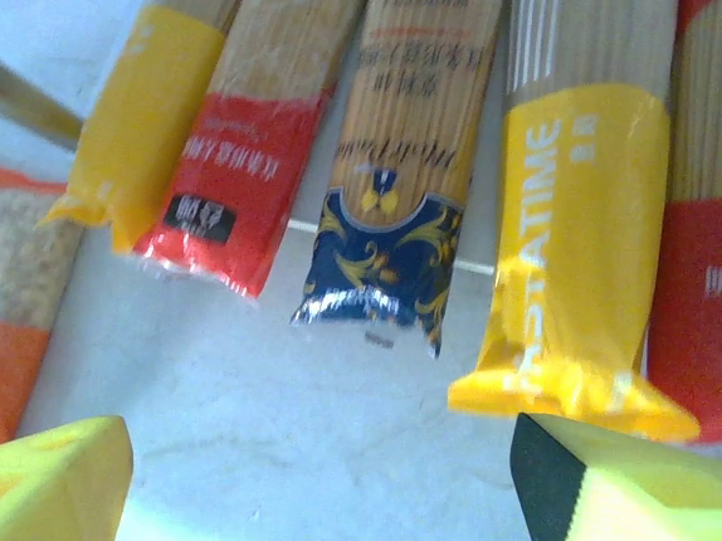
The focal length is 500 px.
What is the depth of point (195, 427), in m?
0.347
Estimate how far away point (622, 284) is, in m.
0.188
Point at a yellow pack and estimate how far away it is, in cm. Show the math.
Position in the image: (136, 130)
Edges: (98, 224), (186, 15)
Size in pixels = √((186 − 98)² + (224 − 15)²) = 227 px
True size ≈ 14.2 cm
Distance from the camera = focal length × true size / size in pixels = 500 × 14.2 / 227 = 31.3 cm
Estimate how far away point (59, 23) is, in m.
0.502
